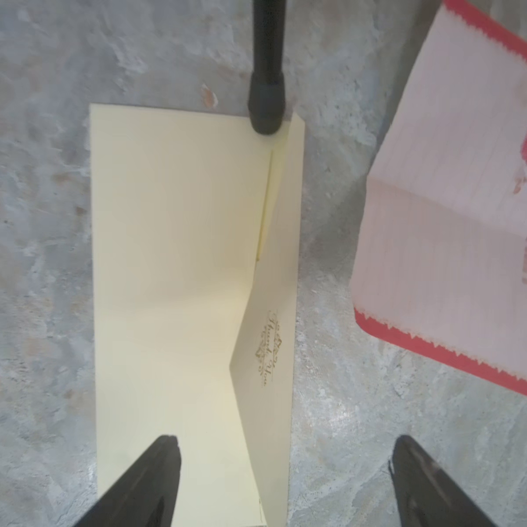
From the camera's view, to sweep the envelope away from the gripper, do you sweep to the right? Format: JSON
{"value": "no"}

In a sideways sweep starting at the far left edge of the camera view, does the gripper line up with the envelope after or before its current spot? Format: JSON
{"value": "before"}

